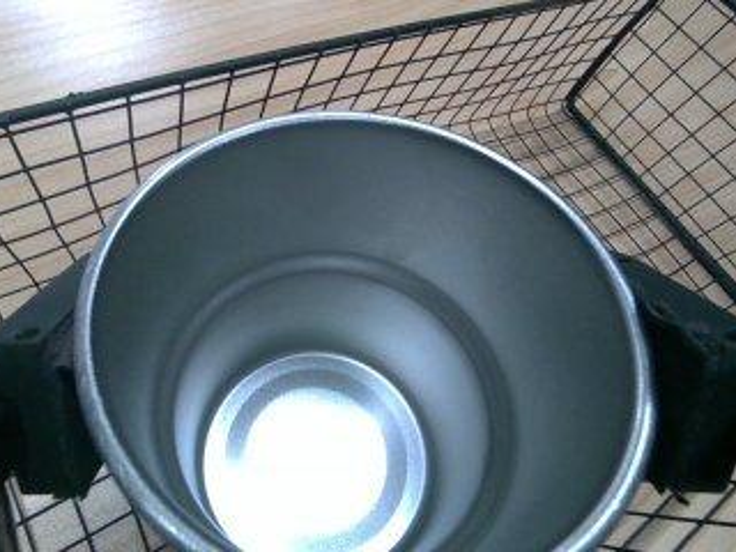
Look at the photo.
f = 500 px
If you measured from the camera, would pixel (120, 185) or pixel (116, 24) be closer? pixel (120, 185)
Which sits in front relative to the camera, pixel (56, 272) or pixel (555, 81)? pixel (56, 272)
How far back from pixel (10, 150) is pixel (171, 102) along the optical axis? 1.2 inches
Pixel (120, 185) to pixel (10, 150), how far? 1.8 inches
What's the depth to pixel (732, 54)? 14.2 inches
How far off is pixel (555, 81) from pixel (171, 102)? 8.1 inches
